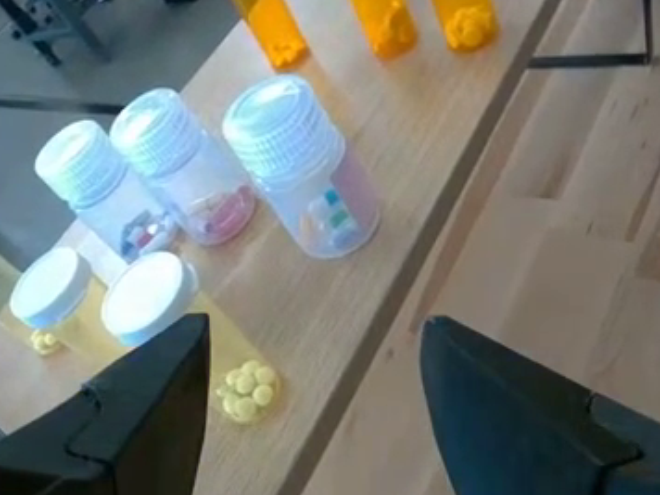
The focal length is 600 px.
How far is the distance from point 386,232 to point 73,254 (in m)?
0.106

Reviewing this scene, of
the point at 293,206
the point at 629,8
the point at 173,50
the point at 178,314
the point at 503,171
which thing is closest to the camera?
the point at 178,314

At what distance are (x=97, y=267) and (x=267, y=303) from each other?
108 mm

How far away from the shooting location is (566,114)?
0.423 metres

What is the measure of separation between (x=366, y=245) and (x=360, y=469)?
0.159 meters

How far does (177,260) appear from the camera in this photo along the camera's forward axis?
15.6 centimetres

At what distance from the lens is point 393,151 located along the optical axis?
0.794 ft

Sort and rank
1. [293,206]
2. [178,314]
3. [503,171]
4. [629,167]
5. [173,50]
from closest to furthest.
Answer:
[178,314]
[293,206]
[629,167]
[503,171]
[173,50]

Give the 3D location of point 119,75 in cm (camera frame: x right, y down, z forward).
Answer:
(-109.8, -89.7, 302.2)

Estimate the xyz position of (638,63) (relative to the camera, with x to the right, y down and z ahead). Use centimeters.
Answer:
(20.7, -12.4, 42.2)

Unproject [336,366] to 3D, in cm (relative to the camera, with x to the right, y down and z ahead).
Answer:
(0.2, 3.7, 18.9)

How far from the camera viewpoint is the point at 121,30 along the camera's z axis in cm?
341.2

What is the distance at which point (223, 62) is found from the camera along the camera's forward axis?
0.359m

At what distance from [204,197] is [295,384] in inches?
3.25

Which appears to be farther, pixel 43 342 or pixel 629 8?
pixel 629 8

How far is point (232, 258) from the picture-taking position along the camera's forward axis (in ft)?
0.793

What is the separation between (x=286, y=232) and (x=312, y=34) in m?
0.146

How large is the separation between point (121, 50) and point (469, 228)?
326.8 centimetres

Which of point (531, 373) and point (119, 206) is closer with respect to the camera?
point (531, 373)

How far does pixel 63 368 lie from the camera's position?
9.56 inches

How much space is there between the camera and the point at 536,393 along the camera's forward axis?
0.255ft

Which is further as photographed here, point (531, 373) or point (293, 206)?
point (293, 206)

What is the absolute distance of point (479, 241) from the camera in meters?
0.385
